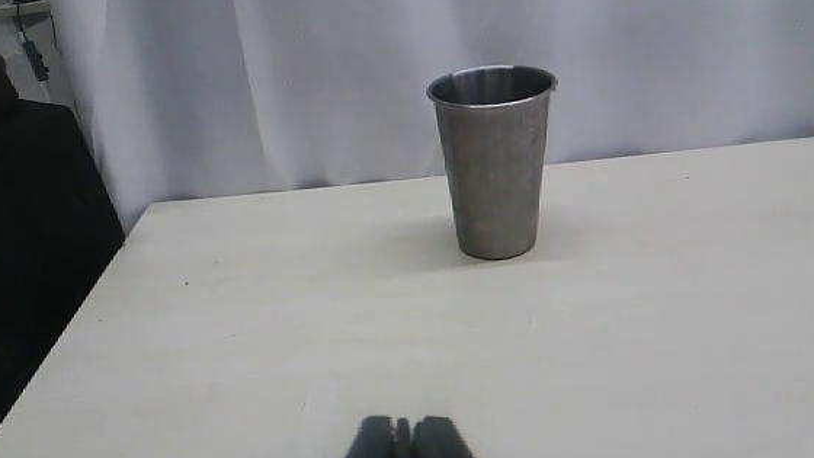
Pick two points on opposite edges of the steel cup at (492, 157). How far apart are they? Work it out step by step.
Actual size ≈ 14.5 cm
Edge pixels: (492, 66), (492, 259)
Size in pixels = 259 - 66 = 193 px
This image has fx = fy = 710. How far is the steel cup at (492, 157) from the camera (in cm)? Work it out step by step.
Depth = focal length · actual size / size in pixels = 710 · 14.5 / 193 = 53.3 cm
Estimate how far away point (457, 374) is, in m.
0.43
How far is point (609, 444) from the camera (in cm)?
36.7
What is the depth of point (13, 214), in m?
0.53
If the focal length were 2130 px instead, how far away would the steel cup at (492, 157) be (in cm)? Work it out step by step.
Depth = focal length · actual size / size in pixels = 2130 · 14.5 / 193 = 160.0 cm
